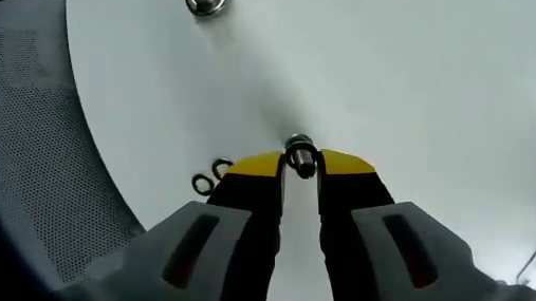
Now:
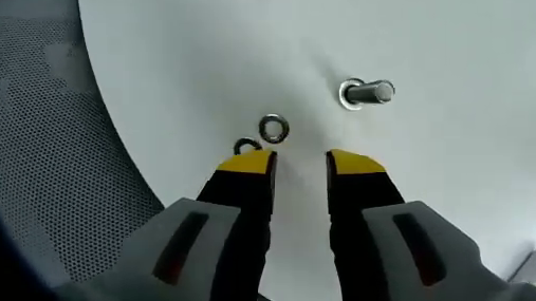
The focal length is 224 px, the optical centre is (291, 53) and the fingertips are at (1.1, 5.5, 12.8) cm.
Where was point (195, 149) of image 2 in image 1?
[168, 168]
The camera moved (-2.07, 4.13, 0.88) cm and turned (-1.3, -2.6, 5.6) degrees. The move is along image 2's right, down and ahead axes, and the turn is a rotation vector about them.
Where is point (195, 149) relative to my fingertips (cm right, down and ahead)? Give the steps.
Same point in image 1: (168, 168)
Lens distortion: too large to triangulate
Depth ≈ 13.6 cm
Right of the camera ≈ -6.7 cm
Down from the camera ≈ 6.7 cm
Offset = (right, down, depth) - fingertips = (-6.7, 6.7, 13.6) - (1.1, 5.5, 12.8) = (-7.8, 1.2, 0.8) cm
Between the fingers? no
